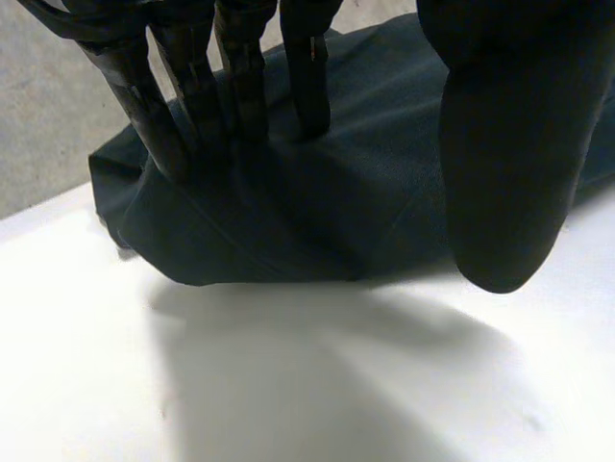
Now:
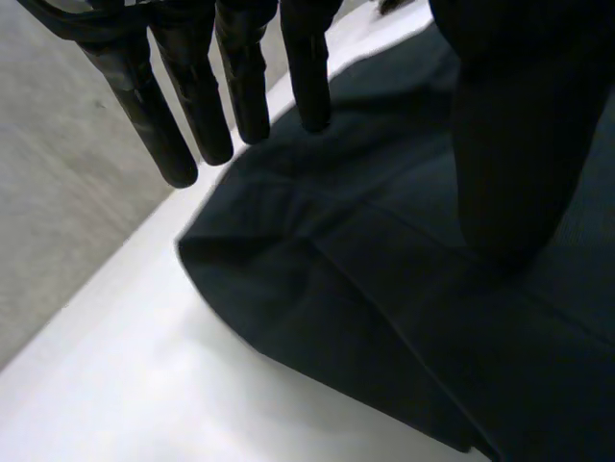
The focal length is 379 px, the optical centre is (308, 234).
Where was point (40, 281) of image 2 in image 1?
[93, 147]
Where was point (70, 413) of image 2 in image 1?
[68, 240]
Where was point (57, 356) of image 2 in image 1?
[79, 205]
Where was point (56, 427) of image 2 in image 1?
[55, 246]
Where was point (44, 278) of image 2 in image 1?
[97, 146]
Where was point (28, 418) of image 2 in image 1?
[41, 236]
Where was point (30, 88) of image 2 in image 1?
out of view
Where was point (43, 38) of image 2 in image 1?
out of view
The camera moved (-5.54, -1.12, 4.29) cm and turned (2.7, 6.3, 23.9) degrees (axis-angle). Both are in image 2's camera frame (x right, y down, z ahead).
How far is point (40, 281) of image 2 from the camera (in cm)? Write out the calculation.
Same point in image 1: (93, 147)
Lens distortion: small
Without the rotation = (93, 147) rotated by (-2.7, -6.3, -23.9) degrees = (21, 269)
Disparity in x = 21 - 40 = -19 px
Pixels from centre = 21 - 308 = -287 px
Depth = (focal length × move right - pixels from centre × move ahead) / disparity = (379 × (-5.54) - (-287) × 4.29) / (-19) = (-2099.66 - (-1231.23)) / (-19) = -868.43 / (-19) = 45.7 cm
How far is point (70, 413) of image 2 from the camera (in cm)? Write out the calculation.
Same point in image 1: (68, 240)
Lens distortion: small
Without the rotation = (68, 240) rotated by (-2.7, -6.3, -23.9) degrees = (33, 373)
Disparity in y = 373 - 413 = -40 px
Pixels from centre = 373 - 234 = 139 px
Depth = (focal length × move down - pixels from centre × move ahead) / disparity = (379 × (-1.12) - 139 × 4.29) / (-40) = (-424.48 - 596.31) / (-40) = -1020.79 / (-40) = 25.5 cm
